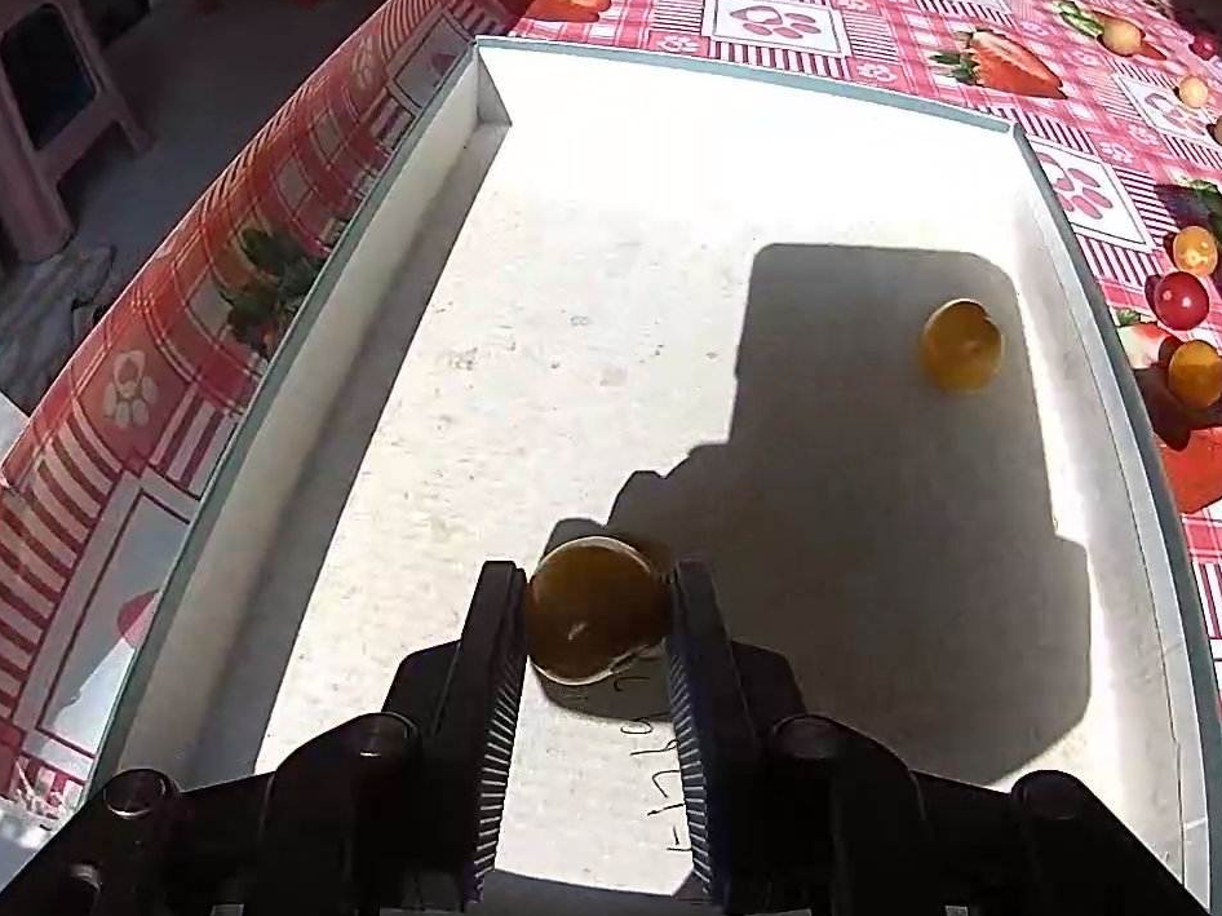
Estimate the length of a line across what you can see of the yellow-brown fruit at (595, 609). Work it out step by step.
Physical size ≈ 2.2 cm
Endpoints: (587, 536), (604, 679)
Size in pixels = √((604 − 587)² + (679 − 536)²) = 144 px
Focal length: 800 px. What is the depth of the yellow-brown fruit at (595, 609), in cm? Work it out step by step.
Depth = focal length × physical size ÷ size in pixels = 800 × 2.2 ÷ 144 = 12.2 cm
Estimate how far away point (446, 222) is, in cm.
25.1
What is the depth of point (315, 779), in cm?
6.8
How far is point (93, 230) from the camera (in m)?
1.127
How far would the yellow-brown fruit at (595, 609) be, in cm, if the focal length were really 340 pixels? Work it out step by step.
Depth = focal length × physical size ÷ size in pixels = 340 × 2.2 ÷ 144 = 5.2 cm
